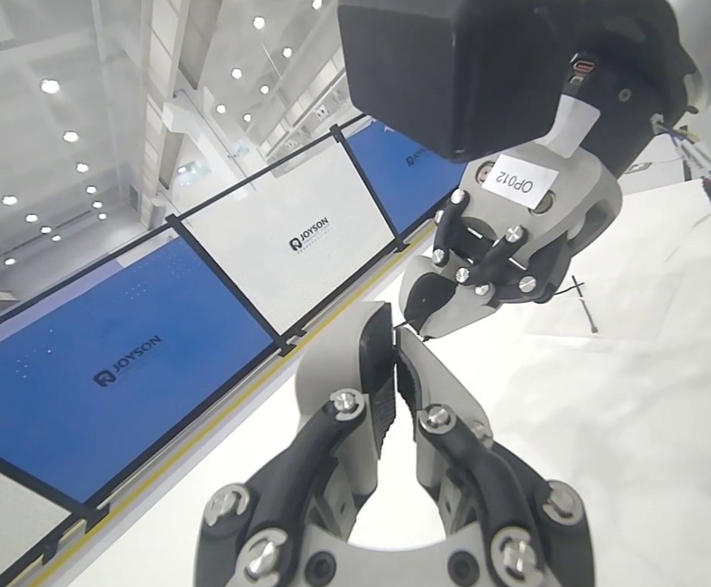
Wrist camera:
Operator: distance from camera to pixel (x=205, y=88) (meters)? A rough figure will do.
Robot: 4.73 m
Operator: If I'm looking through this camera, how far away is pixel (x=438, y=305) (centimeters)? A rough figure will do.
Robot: 19 cm
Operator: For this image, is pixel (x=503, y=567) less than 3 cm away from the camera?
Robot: no
